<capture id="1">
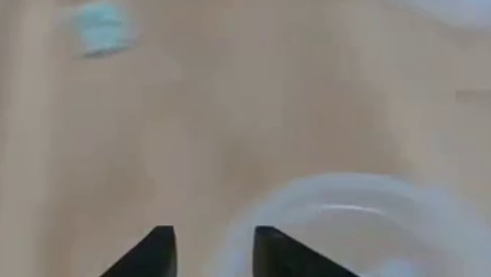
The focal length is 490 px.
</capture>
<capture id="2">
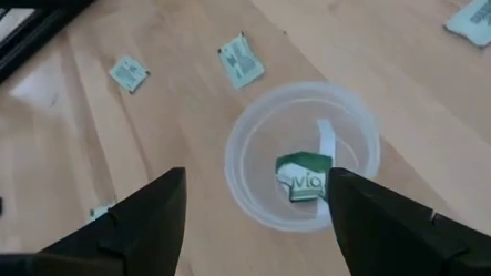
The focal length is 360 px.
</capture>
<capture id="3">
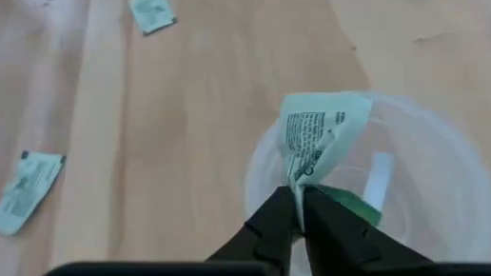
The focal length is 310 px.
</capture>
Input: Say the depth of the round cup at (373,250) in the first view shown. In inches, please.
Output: 9.8 inches
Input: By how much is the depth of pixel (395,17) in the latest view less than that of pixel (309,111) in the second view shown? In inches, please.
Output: 2.3 inches
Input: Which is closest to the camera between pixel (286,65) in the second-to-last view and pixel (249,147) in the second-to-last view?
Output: pixel (249,147) in the second-to-last view
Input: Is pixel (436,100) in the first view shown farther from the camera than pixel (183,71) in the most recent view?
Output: yes
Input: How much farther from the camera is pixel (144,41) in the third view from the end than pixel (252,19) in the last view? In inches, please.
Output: 2.4 inches
